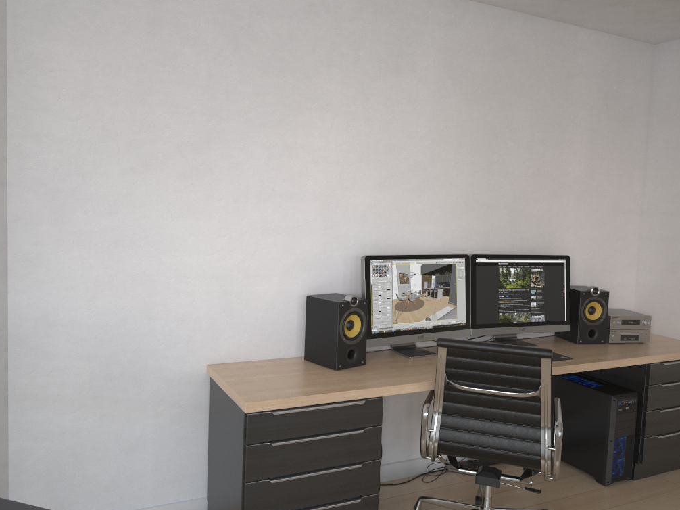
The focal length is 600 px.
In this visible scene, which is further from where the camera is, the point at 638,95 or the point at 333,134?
the point at 638,95

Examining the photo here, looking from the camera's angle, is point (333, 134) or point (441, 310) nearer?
point (333, 134)

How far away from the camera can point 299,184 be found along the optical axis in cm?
298

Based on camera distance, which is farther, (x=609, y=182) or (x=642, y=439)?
(x=609, y=182)

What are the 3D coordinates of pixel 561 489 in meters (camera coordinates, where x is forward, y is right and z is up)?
(3.35, 1.24, -1.31)

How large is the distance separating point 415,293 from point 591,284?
151cm

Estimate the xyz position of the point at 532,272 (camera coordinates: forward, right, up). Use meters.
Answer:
(3.55, 1.14, -0.11)

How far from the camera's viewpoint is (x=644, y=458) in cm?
346

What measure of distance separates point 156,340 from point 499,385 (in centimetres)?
153

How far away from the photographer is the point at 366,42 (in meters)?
3.08

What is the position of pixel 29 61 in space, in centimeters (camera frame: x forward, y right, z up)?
(241, -125, 78)

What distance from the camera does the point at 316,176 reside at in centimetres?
302

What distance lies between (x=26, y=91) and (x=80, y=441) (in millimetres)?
1495

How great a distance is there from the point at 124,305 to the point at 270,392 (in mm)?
779

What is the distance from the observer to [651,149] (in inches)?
161

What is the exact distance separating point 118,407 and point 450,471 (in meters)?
1.54

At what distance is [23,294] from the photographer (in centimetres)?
247

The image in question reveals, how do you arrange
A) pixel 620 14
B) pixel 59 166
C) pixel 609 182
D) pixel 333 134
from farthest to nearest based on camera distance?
pixel 609 182
pixel 620 14
pixel 333 134
pixel 59 166

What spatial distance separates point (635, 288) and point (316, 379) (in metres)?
2.67

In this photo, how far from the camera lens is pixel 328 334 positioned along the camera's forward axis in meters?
2.86

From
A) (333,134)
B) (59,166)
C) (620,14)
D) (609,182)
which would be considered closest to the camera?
(59,166)

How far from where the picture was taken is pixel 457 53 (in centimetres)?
334

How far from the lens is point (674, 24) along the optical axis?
3.63m
